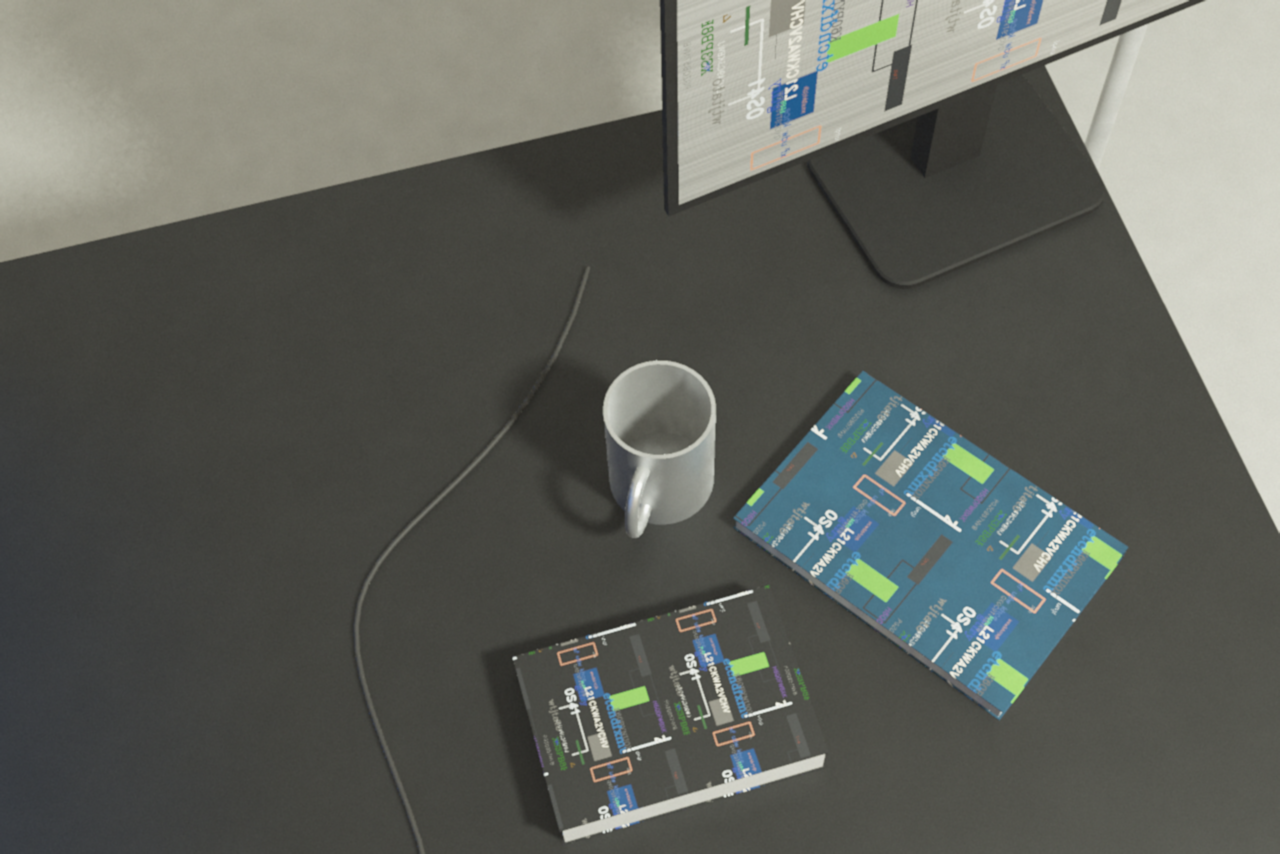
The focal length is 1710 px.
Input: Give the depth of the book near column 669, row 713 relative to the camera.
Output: 1.23 meters
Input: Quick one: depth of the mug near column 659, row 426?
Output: 1.37 meters
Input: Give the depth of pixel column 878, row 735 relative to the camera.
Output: 1.25 meters
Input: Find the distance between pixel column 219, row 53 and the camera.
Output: 2.54 meters
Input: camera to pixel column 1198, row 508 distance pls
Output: 1.33 meters
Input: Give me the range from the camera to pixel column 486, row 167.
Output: 1.51 meters
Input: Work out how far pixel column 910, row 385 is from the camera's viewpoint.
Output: 1.39 meters
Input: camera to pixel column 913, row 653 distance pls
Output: 1.28 meters
